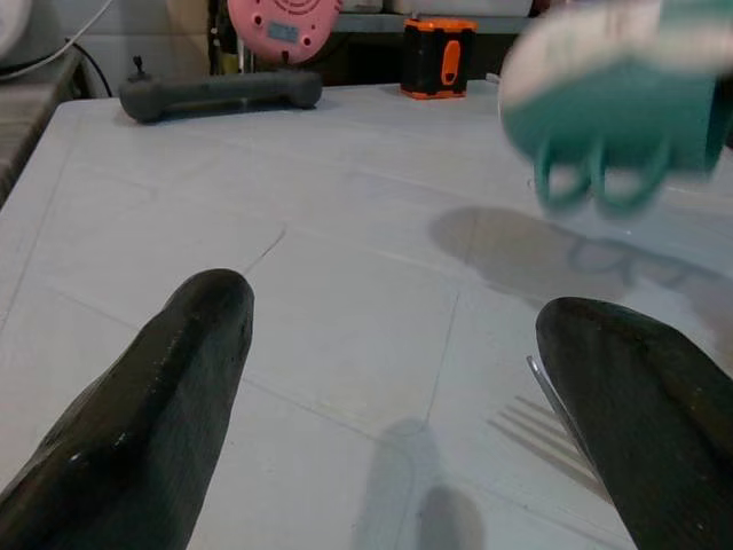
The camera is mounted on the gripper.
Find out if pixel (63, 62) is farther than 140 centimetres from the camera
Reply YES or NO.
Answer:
NO
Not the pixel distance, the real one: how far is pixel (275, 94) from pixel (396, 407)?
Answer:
41.5 centimetres
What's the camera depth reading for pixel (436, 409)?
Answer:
16.9 centimetres
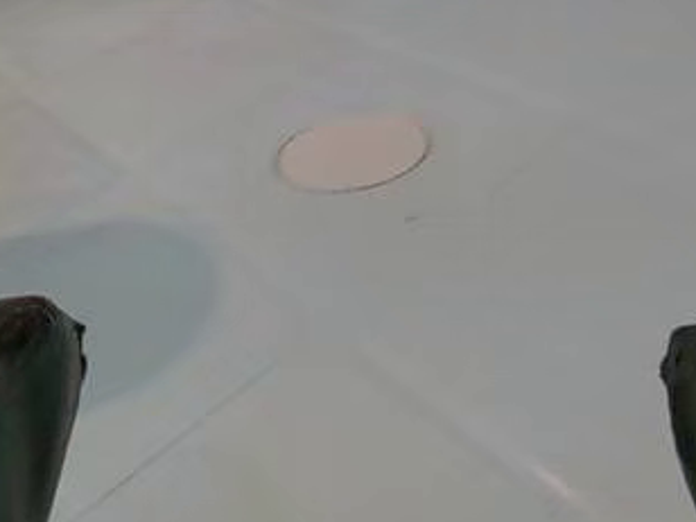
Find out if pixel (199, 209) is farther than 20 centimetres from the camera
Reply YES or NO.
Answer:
YES
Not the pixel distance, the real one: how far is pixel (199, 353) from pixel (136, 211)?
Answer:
7.9 centimetres
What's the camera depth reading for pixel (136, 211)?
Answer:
28.4 centimetres
